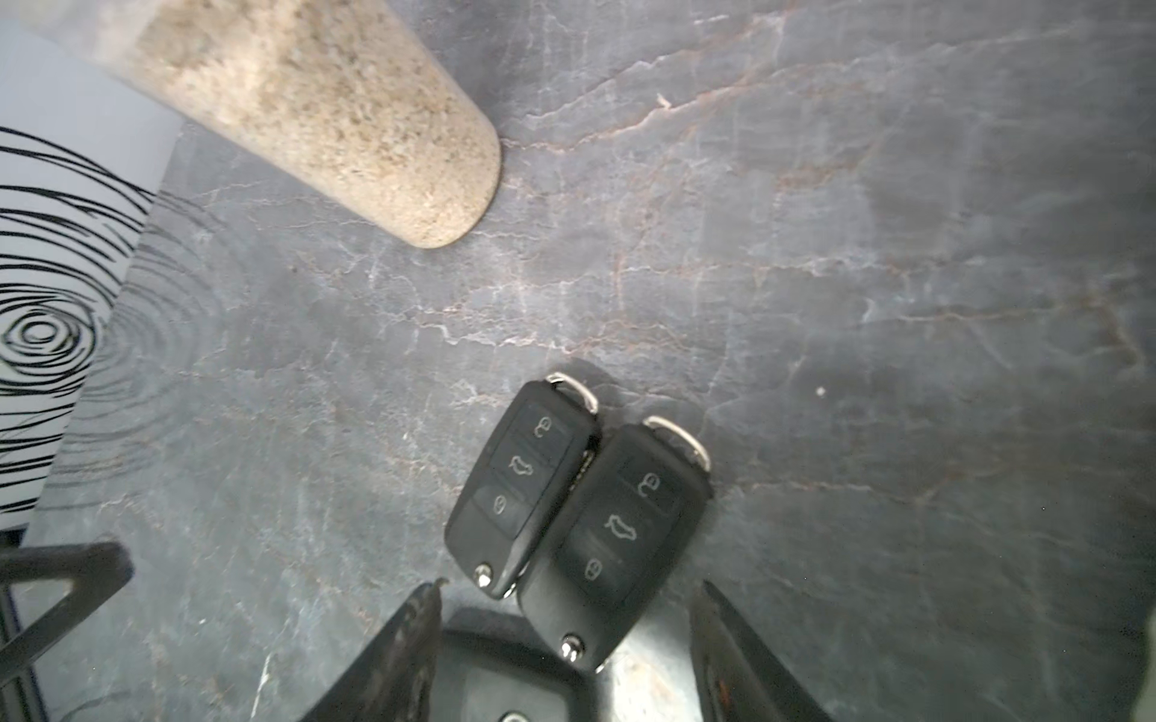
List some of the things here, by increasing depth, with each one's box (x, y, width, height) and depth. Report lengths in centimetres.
1. clear container of grain: [0, 0, 501, 247], 11.0 cm
2. black car key fob: [517, 416, 195, 255], 11.1 cm
3. black car key fob: [429, 631, 168, 91], 12.3 cm
4. black car key fob: [444, 372, 156, 227], 12.7 cm

